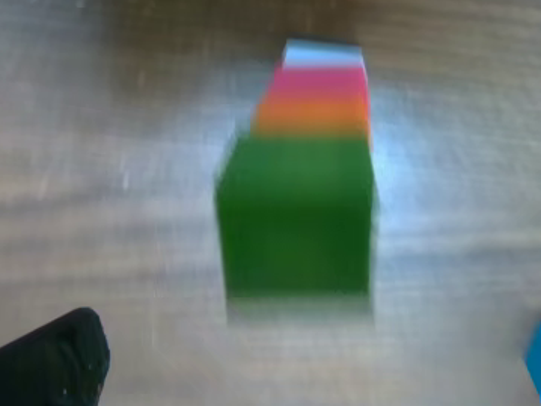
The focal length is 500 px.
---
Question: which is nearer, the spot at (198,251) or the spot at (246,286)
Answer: the spot at (246,286)

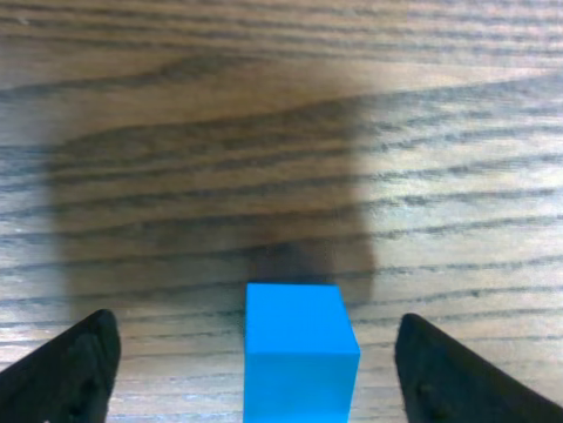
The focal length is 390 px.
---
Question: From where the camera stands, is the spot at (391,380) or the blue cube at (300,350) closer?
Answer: the blue cube at (300,350)

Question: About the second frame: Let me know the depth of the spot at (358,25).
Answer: 8.4 centimetres

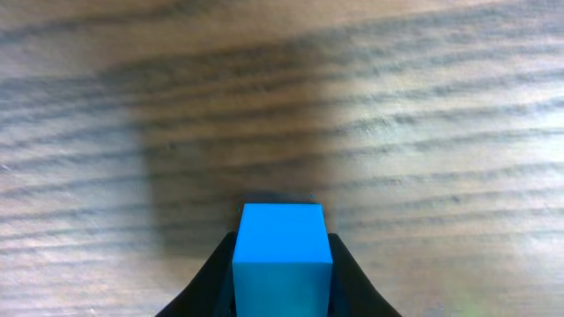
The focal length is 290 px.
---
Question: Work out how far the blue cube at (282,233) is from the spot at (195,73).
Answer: 5.1 centimetres

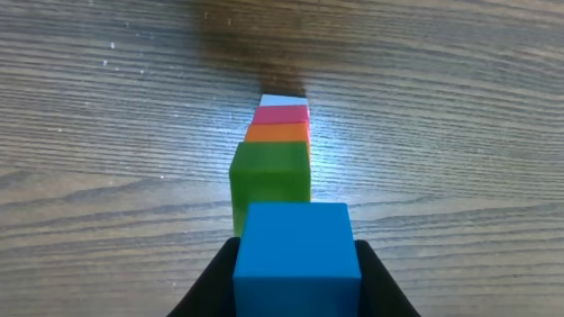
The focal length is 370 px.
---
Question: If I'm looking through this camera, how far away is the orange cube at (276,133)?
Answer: 14.8 centimetres

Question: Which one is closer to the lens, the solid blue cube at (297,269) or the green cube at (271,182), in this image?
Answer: the solid blue cube

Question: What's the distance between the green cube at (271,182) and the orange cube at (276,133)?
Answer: 3.4 centimetres

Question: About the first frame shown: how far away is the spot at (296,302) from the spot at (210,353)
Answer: 16.1 centimetres

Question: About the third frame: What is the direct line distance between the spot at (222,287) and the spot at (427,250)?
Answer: 7.8 centimetres

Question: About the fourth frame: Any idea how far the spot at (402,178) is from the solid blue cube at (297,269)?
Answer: 16.6 centimetres

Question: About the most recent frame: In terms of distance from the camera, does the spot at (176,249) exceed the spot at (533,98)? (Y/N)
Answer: Y

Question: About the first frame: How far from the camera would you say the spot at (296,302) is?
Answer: 9.0 centimetres

